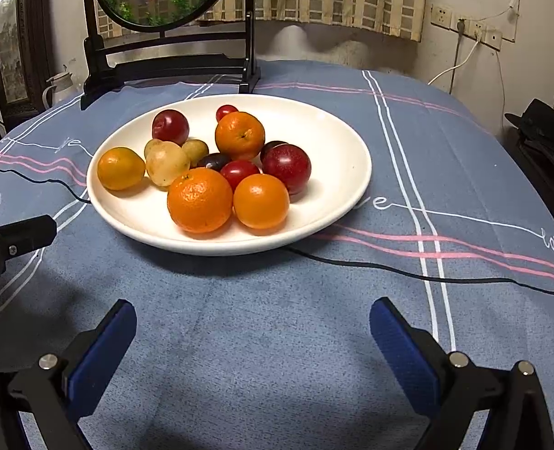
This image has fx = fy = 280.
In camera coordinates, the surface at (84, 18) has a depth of 86.8 cm.
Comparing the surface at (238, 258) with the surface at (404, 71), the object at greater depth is the surface at (404, 71).
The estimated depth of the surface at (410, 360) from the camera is 7.7 cm.
